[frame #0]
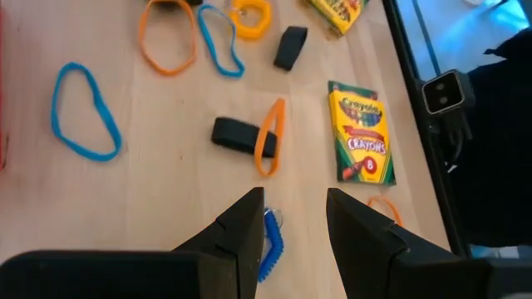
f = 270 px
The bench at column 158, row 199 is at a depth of 19.1 cm.
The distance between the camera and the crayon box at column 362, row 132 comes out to 28.2 cm.
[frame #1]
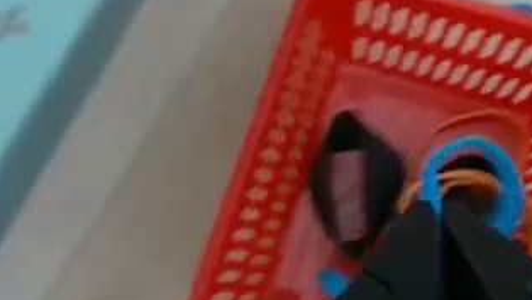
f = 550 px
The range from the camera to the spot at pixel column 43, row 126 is 25.5 cm.
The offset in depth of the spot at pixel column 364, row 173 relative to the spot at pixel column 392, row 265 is 13.6 cm.
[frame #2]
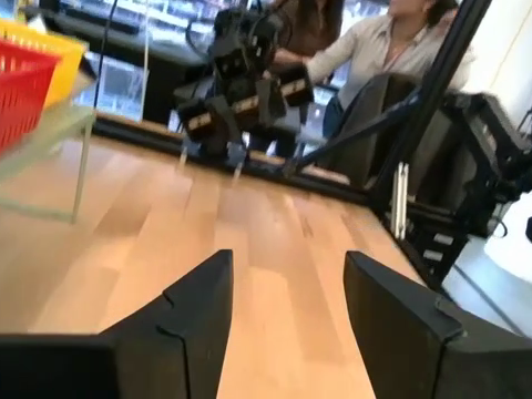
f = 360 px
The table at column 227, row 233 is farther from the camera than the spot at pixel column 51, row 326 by 22.1 cm.
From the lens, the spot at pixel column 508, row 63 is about 315.7 cm away.
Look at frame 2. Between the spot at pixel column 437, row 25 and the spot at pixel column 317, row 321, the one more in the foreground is the spot at pixel column 317, row 321.
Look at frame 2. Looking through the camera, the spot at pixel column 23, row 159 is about 24.2 cm away.
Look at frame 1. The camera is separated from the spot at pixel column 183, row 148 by 24.4 cm.
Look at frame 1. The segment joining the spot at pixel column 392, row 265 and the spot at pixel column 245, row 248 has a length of 12.5 cm.
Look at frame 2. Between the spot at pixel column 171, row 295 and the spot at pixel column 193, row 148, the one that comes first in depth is the spot at pixel column 171, row 295.
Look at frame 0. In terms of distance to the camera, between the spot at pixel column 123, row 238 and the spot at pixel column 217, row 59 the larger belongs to the spot at pixel column 217, row 59.
